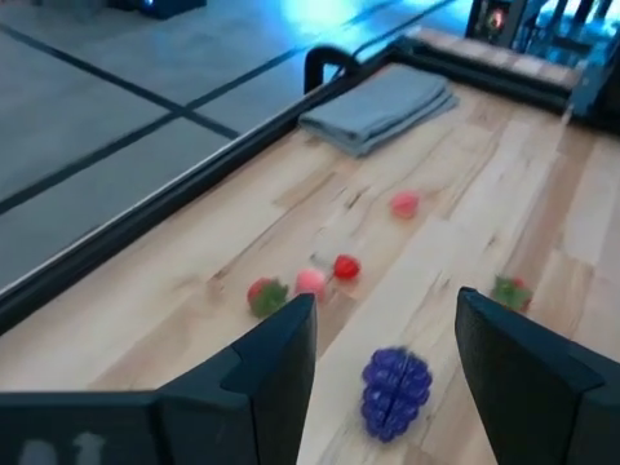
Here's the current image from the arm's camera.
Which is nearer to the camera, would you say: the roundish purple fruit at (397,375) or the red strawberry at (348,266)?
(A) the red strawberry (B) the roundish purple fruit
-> B
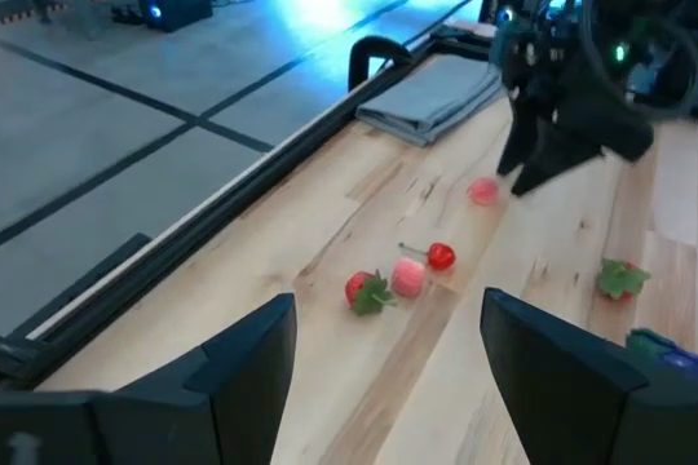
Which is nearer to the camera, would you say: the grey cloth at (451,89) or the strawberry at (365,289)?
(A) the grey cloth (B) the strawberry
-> B
